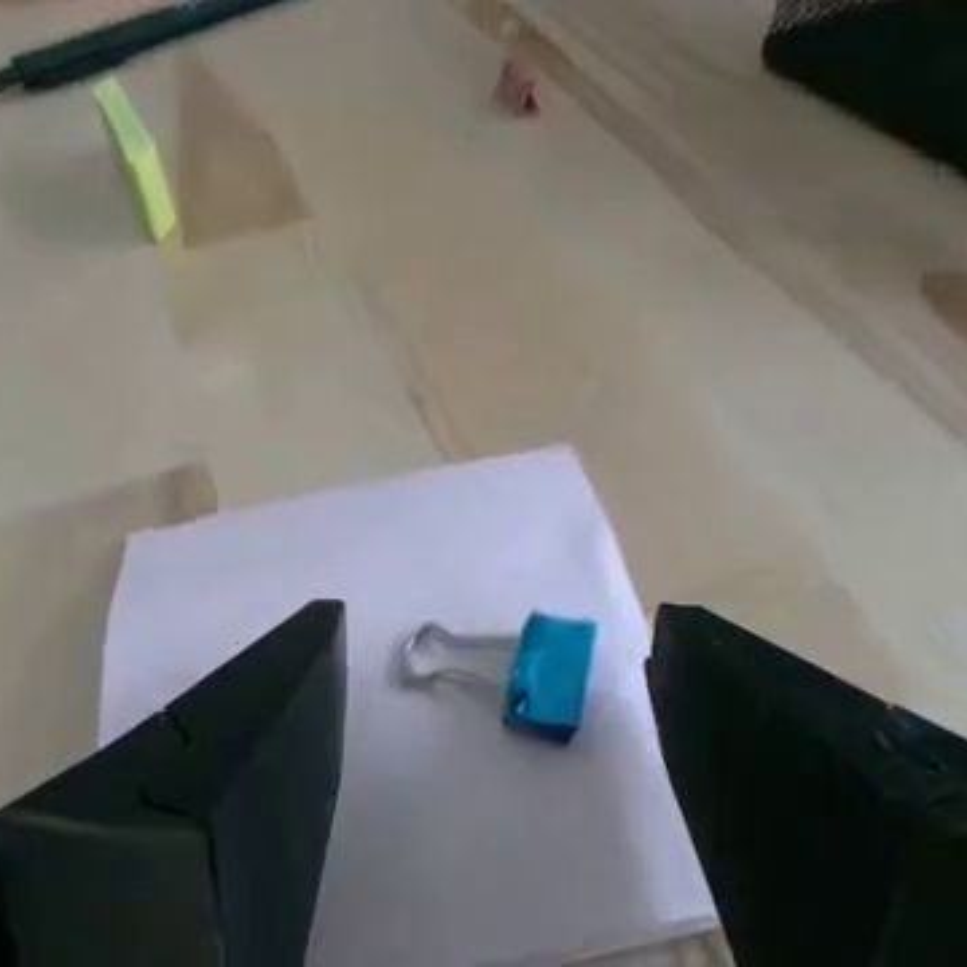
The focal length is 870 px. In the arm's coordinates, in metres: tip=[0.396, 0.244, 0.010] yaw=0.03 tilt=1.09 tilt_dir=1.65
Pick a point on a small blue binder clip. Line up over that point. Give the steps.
Small blue binder clip: at (543, 670)
Going straight down, the gripper lands at: (513, 676)
Gap right in the picture ≈ 0.004 m
Gap up in the picture ≈ 0.001 m
Picture right, in the arm's axes = (cos(yaw), sin(yaw)) = (cos(0.03), sin(0.03)) = (1.000, 0.030)
Picture up, in the arm's axes = (-sin(yaw), cos(yaw)) = (-0.030, 1.000)
Move = gap right * picture right + gap up * picture up = 0.004 * (1.000, 0.030) + 0.001 * (-0.030, 1.000) = (0.004, 0.001) m
Target = tip + move = (0.396, 0.244) + (0.004, 0.001) = (0.400, 0.245) m
Distance to move = sqrt(0.004^2 + 0.001^2) = 0.004 m
Lined up already (within 0.02 m)? 0.004 < 0.02, so yes
